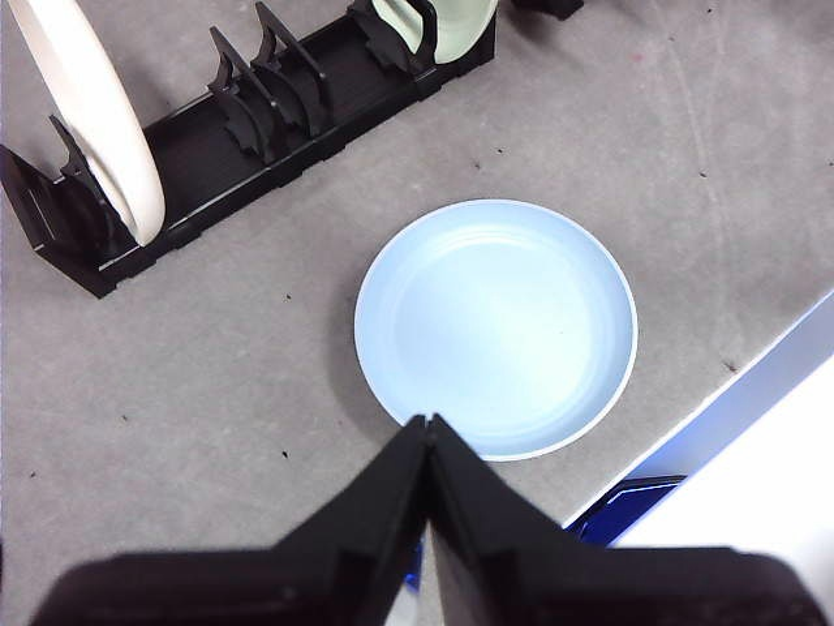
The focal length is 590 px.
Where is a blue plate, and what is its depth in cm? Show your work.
Position in the image: (497, 322)
Edge pixels: (367, 271), (626, 380)
Size in pixels = sqrt((626 - 367)^2 + (380 - 271)^2) = 281 px
Physical size ≈ 20.2 cm
Distance from the camera = focal length * physical size / size in pixels = 590 * 20.2 / 281 = 42.4 cm
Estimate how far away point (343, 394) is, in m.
0.430
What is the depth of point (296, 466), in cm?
41.2
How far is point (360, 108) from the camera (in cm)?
51.6
